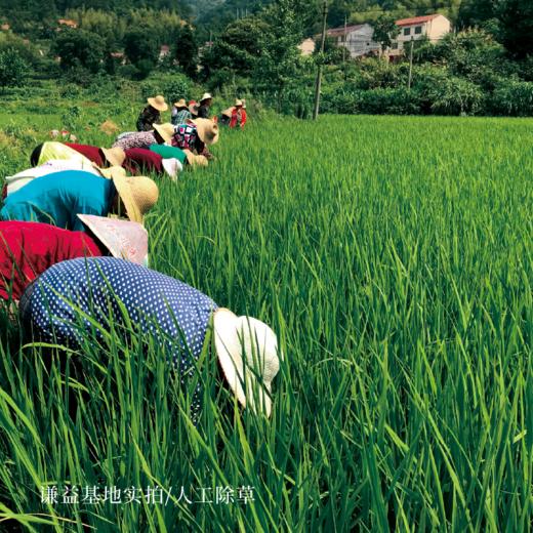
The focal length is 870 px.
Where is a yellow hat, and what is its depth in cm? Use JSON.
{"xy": [136, 195], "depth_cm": 452.6}
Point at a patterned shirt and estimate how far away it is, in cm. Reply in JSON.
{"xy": [138, 300], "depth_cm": 307.7}
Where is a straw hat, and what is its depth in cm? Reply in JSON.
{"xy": [247, 358], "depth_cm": 290.9}
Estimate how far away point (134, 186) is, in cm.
452.0
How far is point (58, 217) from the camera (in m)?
4.465
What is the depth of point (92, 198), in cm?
441.5
